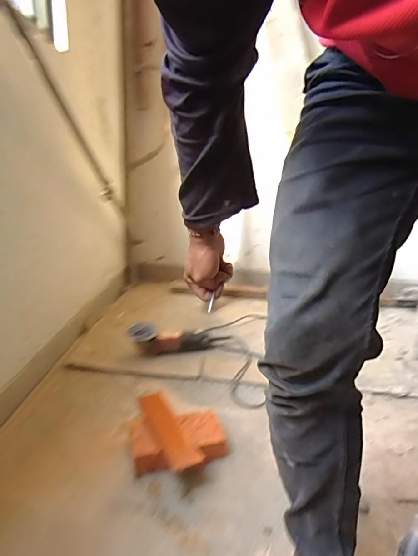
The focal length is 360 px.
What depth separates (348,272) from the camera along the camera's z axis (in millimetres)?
351

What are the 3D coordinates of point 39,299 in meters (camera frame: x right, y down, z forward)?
(-0.451, 0.056, 0.960)

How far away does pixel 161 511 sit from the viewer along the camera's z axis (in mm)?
654

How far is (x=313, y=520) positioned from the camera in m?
0.467

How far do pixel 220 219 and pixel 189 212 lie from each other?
0.045 metres

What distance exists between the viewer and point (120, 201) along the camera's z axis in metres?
1.569

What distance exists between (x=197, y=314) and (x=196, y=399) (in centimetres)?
50.0

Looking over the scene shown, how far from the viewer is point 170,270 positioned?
6.261 feet

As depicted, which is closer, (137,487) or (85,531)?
(85,531)

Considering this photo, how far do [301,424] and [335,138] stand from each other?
31.5cm

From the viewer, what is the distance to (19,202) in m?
0.822

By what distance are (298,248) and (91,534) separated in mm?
589

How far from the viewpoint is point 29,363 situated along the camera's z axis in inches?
36.53

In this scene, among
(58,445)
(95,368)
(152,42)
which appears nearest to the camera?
(58,445)

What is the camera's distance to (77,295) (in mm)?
1199

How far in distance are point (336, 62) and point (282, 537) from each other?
0.707 m

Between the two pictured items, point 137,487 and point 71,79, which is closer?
point 137,487

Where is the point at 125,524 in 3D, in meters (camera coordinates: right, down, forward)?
(-0.145, 0.427, 0.624)

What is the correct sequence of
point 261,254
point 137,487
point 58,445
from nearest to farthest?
point 137,487, point 58,445, point 261,254

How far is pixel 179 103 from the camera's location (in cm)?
40.5

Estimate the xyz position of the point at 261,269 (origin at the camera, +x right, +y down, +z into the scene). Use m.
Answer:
(0.257, -0.043, 1.766)

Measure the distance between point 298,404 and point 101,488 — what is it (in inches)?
19.24

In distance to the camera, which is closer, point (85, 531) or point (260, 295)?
point (85, 531)
